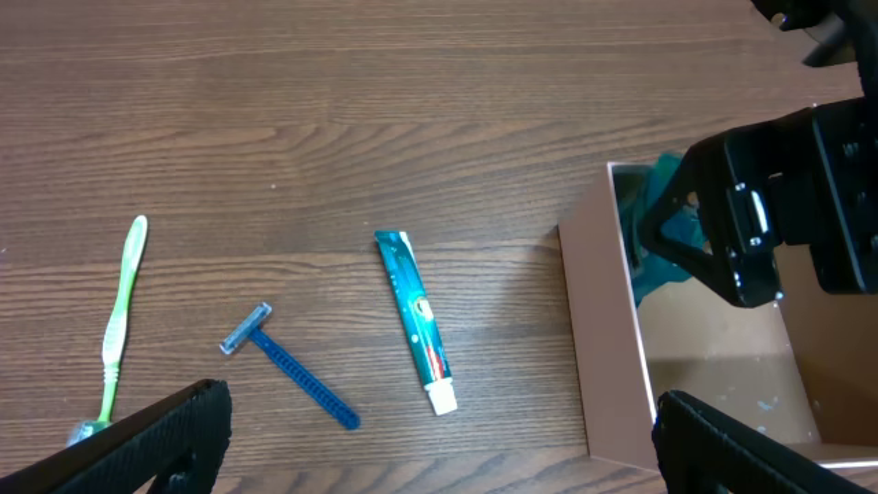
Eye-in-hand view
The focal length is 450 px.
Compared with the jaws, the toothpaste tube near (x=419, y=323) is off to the left.
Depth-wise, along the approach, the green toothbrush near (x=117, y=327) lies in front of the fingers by 195 mm.
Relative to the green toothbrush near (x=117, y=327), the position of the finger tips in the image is lower.
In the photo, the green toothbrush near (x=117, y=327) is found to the left of the gripper.
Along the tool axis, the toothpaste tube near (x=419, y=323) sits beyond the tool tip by 199 mm.
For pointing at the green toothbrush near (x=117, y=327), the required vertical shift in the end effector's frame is down.
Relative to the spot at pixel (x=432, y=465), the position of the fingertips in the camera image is higher.
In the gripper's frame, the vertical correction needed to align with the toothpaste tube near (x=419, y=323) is 121 mm down.
